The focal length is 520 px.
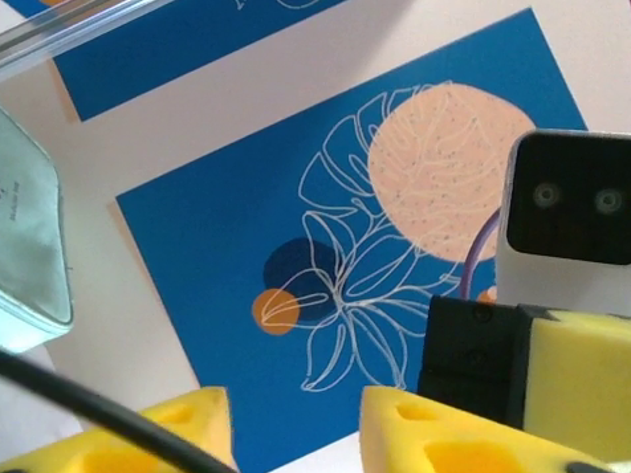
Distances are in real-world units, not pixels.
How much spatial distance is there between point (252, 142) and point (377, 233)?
20.5 cm

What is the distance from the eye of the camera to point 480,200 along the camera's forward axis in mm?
706

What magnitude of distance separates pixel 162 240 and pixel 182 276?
54 mm

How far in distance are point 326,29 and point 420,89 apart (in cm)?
14.9

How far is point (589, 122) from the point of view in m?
0.712

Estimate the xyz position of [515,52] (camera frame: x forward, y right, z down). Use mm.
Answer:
(706, 268, -248)

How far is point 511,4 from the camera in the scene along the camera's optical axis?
2.311 ft

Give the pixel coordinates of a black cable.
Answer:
(58, 386)

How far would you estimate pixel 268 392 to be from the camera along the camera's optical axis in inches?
27.23

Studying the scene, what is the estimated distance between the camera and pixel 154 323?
0.683 metres

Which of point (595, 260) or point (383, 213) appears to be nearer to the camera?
point (595, 260)

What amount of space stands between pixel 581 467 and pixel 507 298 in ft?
0.398

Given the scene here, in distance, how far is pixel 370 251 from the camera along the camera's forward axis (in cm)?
69.8

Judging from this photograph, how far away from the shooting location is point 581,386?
0.331 ft

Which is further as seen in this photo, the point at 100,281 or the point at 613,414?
the point at 100,281

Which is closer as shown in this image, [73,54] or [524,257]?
[524,257]

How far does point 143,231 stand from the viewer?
0.681 metres

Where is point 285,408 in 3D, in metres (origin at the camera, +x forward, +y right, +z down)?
(0.693, -0.040, 0.227)
